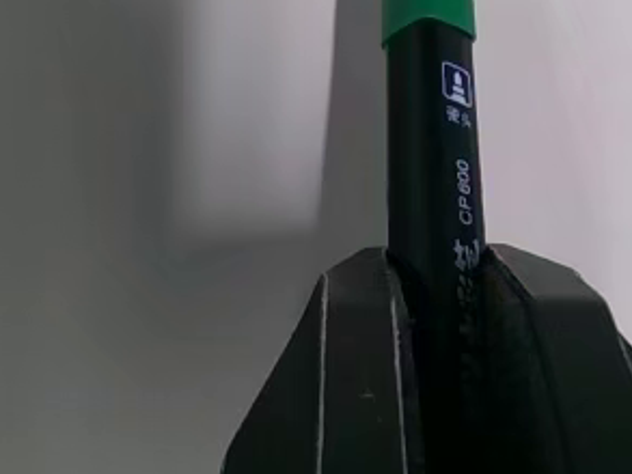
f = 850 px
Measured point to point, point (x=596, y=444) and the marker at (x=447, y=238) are 3.3 centimeters apart.
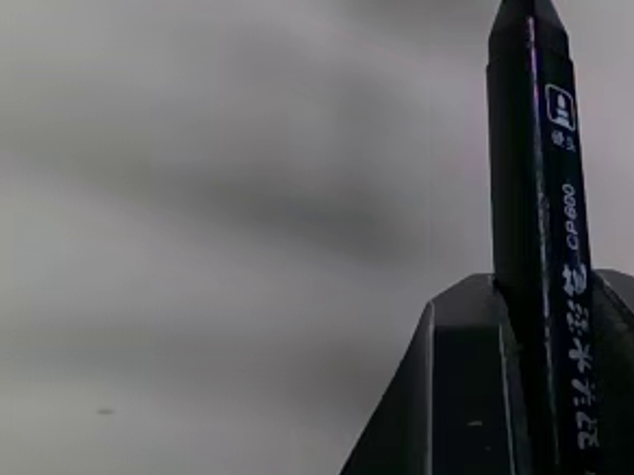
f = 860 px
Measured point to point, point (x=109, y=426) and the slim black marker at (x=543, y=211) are 10.5 centimeters apart.
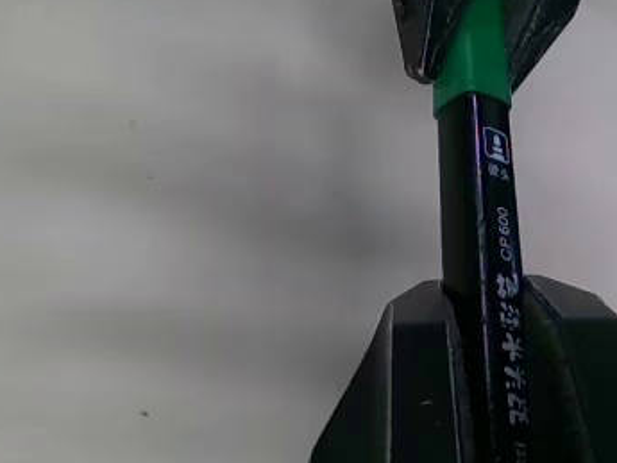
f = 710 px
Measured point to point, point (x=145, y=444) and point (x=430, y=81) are 10.8 centimeters apart.
